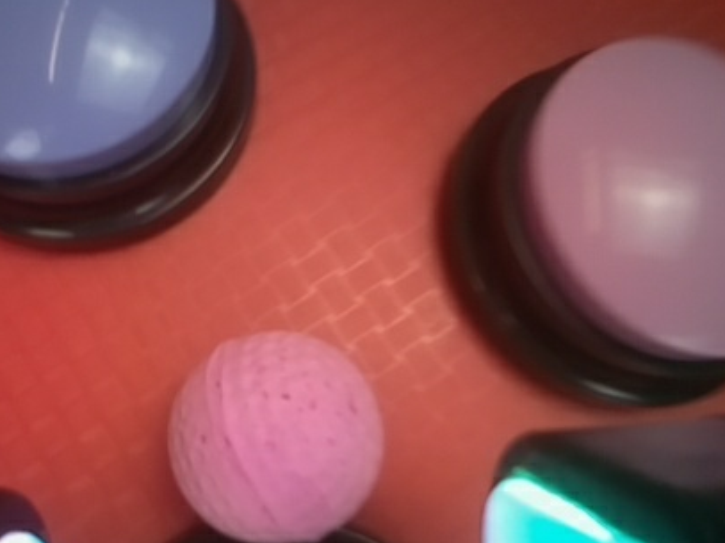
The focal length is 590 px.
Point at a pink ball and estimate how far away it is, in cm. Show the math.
Position in the image: (275, 437)
Edges: (168, 438), (383, 438)
Span in the image = 383 − 168 = 215 px
Physical span ≈ 3.9 cm
Depth = focal length × physical span ÷ span in the image = 590 × 3.9 ÷ 215 = 10.7 cm
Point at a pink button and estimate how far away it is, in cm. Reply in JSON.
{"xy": [679, 200], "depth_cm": 11.1}
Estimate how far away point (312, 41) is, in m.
0.15
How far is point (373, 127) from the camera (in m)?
0.15
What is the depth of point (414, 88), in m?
0.15
